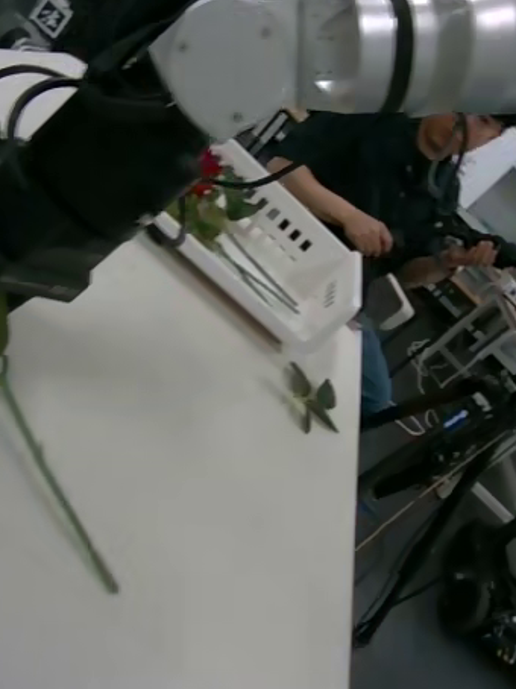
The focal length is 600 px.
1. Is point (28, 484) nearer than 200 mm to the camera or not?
No
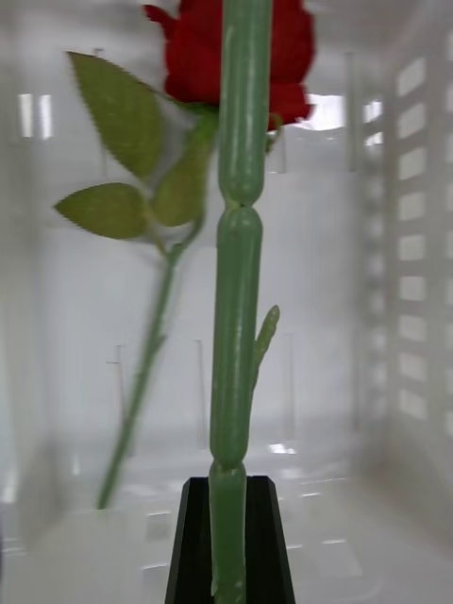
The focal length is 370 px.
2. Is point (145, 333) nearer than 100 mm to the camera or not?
No
